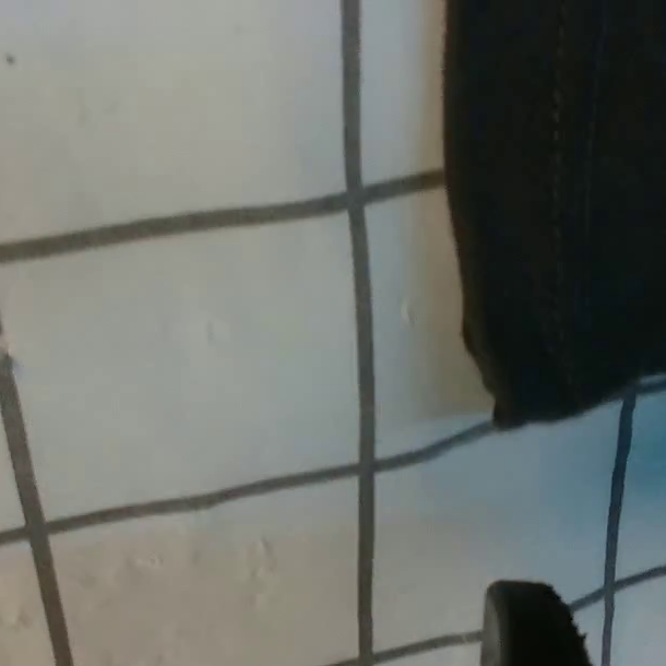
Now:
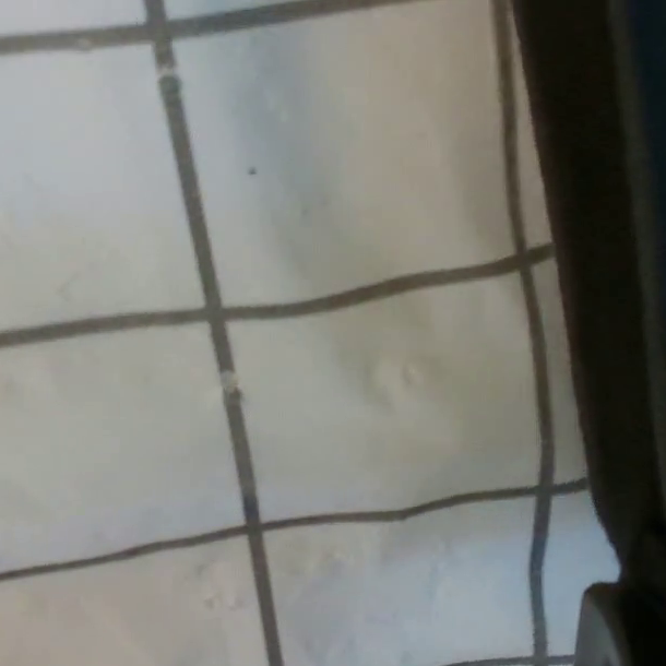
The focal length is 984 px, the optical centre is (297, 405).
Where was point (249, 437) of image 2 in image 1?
[25, 419]
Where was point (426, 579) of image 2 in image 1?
[245, 577]
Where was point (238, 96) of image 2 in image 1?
out of view
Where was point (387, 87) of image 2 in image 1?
out of view
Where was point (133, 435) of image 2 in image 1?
out of view
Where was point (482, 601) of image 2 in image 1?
[310, 598]
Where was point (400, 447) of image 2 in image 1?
[209, 427]
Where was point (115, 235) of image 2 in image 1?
out of view
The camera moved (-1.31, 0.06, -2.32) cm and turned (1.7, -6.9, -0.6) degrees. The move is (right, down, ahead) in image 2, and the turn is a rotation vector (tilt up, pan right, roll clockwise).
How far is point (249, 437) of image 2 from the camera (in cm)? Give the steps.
Match in image 1: (25, 419)
Lens distortion: small
Corrected for the turn = (25, 419) rotated by (-1.7, 6.9, 0.6) degrees = (149, 445)
Shift in x = 149 - 249 = -100 px
Pixels from centre = 149 - 297 = -148 px
Depth = (focal length * move right - pixels from centre * move ahead) / shift = (984 * (-1.31) - (-148) * (-2.32)) / (-100) = (-1289.04 - 343.36) / (-100) = -1632.4 / (-100) = 16.3 cm
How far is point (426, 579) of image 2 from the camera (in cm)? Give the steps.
Match in image 1: (245, 577)
Lens distortion: small
Corrected for the turn = (245, 577) rotated by (-1.7, 6.9, 0.6) degrees = (362, 607)
Shift in x = 362 - 426 = -64 px
Pixels from centre = 362 - 297 = 65 px
Depth = (focal length * move right - pixels from centre * move ahead) / shift = (984 * (-1.31) - 65 * (-2.32)) / (-64) = (-1289.04 - (-150.8)) / (-64) = -1138.24 / (-64) = 17.8 cm
